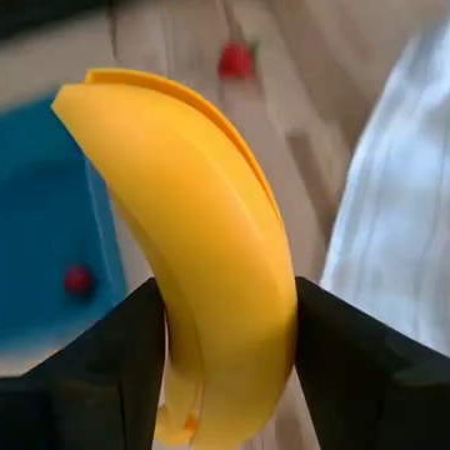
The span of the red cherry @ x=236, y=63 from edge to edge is 1.2 inches.
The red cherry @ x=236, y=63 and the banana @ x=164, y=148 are 12.7 inches apart.
